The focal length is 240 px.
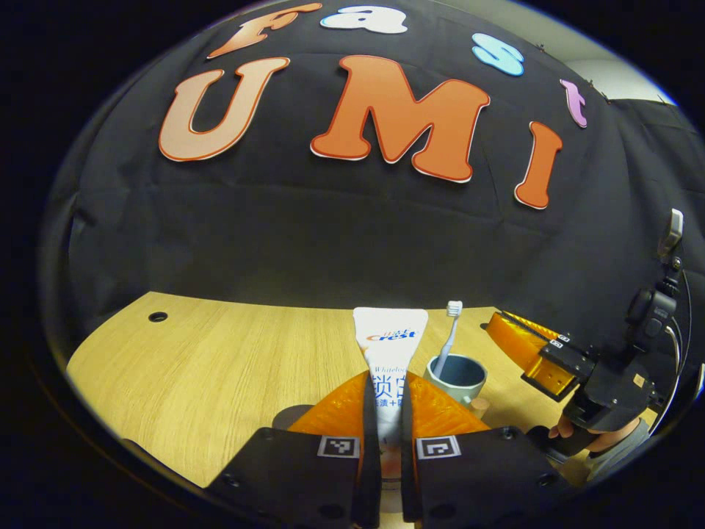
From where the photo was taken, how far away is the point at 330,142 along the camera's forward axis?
43.4cm

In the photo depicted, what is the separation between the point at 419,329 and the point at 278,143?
0.486 metres

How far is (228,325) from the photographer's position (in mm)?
496

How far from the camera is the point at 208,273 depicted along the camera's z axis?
524mm

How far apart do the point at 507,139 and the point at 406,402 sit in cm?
74.1

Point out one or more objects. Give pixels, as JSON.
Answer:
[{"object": "grey sleeve", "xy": [611, 458]}]

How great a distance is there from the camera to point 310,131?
42.2 centimetres

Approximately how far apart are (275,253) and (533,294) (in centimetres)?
86.5

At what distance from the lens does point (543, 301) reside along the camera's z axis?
0.664m

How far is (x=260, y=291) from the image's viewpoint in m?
0.555

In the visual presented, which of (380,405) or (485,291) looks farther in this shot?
(485,291)

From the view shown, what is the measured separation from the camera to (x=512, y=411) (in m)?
0.259

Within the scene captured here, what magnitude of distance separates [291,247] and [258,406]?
379mm

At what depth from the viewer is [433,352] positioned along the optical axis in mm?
471

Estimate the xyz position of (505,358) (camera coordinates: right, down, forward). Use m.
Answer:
(0.351, 0.254, 0.425)

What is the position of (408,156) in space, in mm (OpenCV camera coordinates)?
(119, -280, 475)

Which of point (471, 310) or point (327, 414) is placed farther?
point (471, 310)

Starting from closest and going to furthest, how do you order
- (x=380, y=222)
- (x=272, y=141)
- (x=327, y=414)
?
(x=327, y=414), (x=272, y=141), (x=380, y=222)
